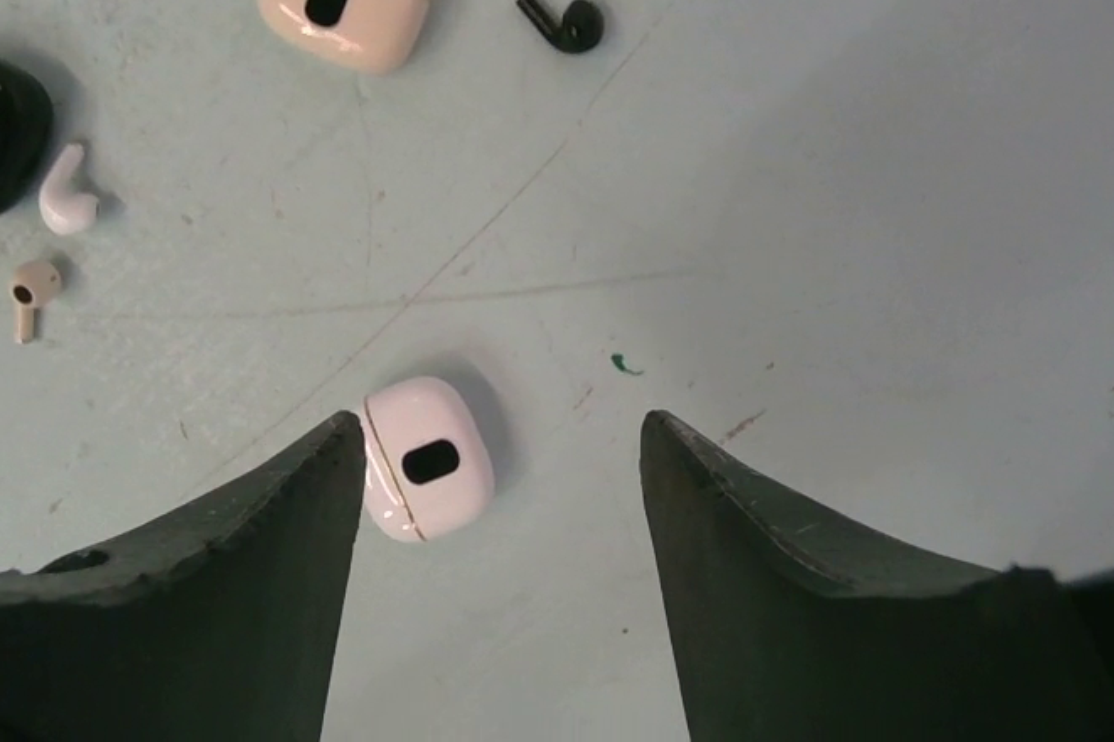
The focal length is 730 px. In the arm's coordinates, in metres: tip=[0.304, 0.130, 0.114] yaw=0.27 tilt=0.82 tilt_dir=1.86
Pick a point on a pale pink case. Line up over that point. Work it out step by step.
Pale pink case: at (428, 459)
Going straight down, the gripper lands at: (510, 369)
Offset right in the image ≈ -0.027 m
Offset up in the image ≈ -0.027 m
Image right, in the arm's axes = (cos(yaw), sin(yaw)) = (cos(0.27), sin(0.27)) = (0.964, 0.267)
Image up, in the arm's axes = (-sin(yaw), cos(yaw)) = (-0.267, 0.964)
Move = offset right × image right + offset up × image up = -0.027 × (0.964, 0.267) + (-0.027) × (-0.267, 0.964) = (-0.019, -0.033) m
Target = tip + move = (0.304, 0.130) + (-0.019, -0.033) = (0.285, 0.097) m
Length of the move = √((-0.019)² + (-0.033)²) = 0.038 m
Lined up to begin with (within 0.02 m)? 0.038 ≥ 0.02, so no
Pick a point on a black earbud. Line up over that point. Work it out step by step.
Black earbud: at (572, 34)
Going straight down, the gripper lands at: (510, 369)
Offset right in the image ≈ 0.021 m
Offset up in the image ≈ 0.111 m
Image right, in the arm's axes = (cos(yaw), sin(yaw)) = (cos(0.27), sin(0.27)) = (0.964, 0.267)
Image up, in the arm's axes = (-sin(yaw), cos(yaw)) = (-0.267, 0.964)
Move = offset right × image right + offset up × image up = 0.021 × (0.964, 0.267) + 0.111 × (-0.267, 0.964) = (-0.009, 0.113) m
Target = tip + move = (0.304, 0.130) + (-0.009, 0.113) = (0.295, 0.243) m
Length of the move = √((-0.009)² + 0.113²) = 0.113 m
Lined up to begin with (within 0.02 m)? 0.113 ≥ 0.02, so no
